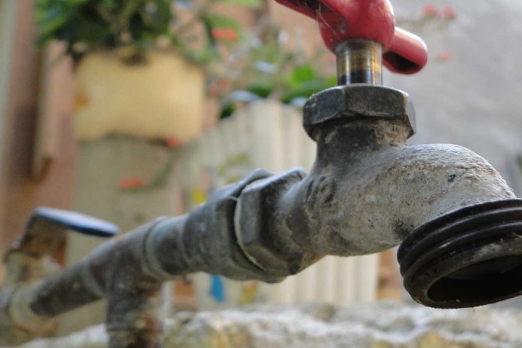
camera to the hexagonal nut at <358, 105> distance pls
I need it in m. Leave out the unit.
0.202

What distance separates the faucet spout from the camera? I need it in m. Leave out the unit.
0.187

